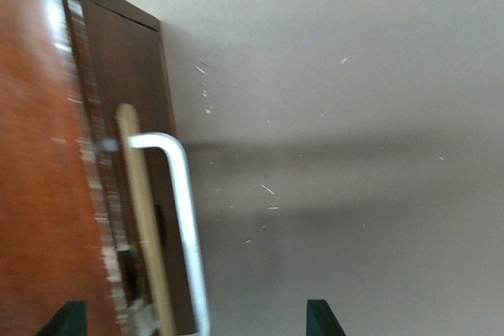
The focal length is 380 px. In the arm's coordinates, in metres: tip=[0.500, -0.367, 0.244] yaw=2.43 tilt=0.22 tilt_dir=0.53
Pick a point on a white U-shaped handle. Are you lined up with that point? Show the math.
White U-shaped handle: at (185, 227)
Spot straight below the gripper: (226, 162)
Gap right in the image ~ -0.019 m
Gap up in the image ~ 0.001 m
Image right, in the arm's axes = (cos(yaw), sin(yaw)) = (cos(2.43), sin(2.43)) = (-0.757, 0.653)
Image up, in the arm's axes = (-sin(yaw), cos(yaw)) = (-0.653, -0.757)
Move = gap right * image right + gap up * image up = -0.019 * (-0.757, 0.653) + 0.001 * (-0.653, -0.757) = (0.014, -0.013) m
Goal = tip + move = (0.500, -0.367) + (0.014, -0.013) = (0.514, -0.380) m
Length of the move = sqrt(0.014**2 + (-0.013)**2) = 0.019 m
Lined up (within 0.02 m)? 0.019 < 0.02, so yes
